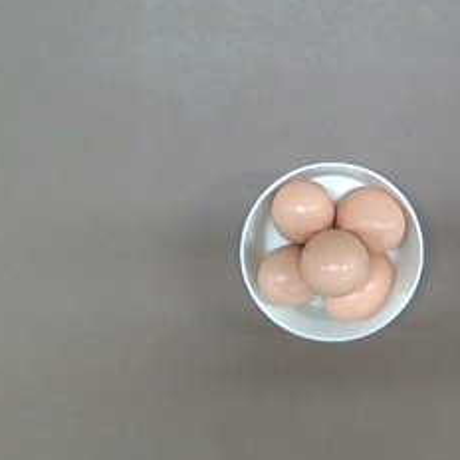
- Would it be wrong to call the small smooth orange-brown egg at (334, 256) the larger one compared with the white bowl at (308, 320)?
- yes
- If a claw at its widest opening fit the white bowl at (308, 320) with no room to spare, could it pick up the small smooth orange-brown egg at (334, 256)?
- yes
